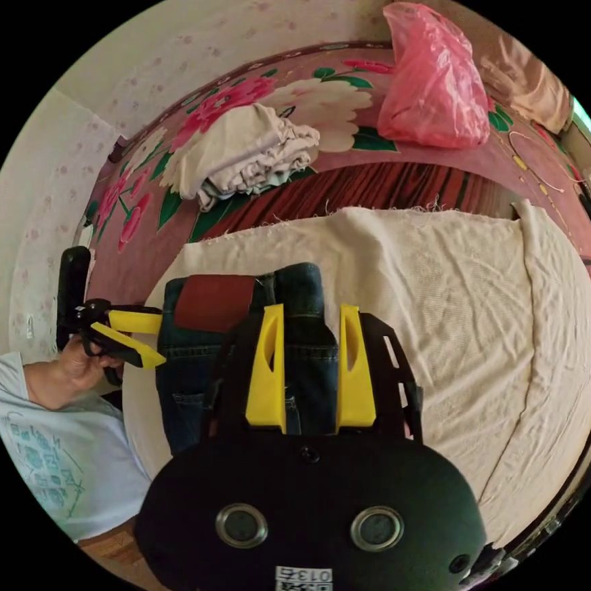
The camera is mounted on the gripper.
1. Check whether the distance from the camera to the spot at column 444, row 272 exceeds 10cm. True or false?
True
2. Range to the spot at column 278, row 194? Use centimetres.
The depth is 25.2cm.
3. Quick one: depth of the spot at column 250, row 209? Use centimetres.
It's 26.3cm away.
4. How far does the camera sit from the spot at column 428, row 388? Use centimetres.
Roughly 15.6cm.
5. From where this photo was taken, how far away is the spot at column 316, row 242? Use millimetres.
It's 220mm away.
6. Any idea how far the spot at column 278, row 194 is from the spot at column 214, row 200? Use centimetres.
approx 18.1cm
